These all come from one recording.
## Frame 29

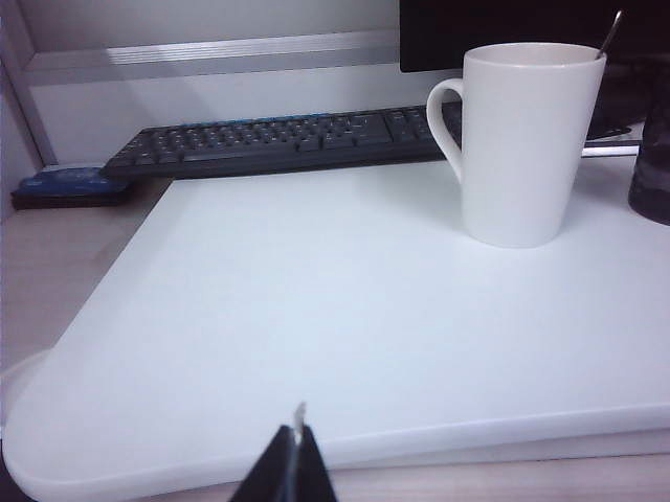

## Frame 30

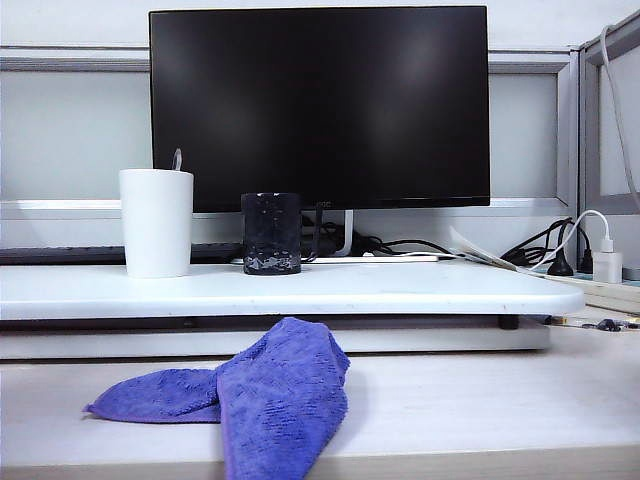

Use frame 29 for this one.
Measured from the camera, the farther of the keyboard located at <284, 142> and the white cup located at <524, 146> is the keyboard.
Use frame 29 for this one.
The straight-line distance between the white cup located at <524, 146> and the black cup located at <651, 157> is 12.3 centimeters.
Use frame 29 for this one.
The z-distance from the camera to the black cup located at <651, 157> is 34.6 centimeters.
